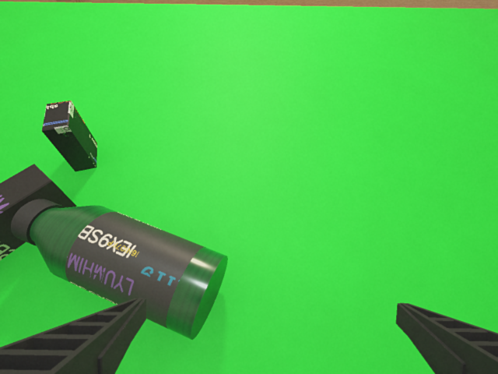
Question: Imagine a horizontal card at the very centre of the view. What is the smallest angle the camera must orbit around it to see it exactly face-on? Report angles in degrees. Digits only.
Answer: 35

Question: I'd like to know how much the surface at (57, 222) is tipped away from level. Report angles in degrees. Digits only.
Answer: 24

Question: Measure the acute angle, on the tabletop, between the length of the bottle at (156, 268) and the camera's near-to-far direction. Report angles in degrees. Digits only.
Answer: 73

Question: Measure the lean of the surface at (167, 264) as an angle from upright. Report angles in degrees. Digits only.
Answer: 86

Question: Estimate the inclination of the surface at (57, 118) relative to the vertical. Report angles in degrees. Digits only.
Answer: 90

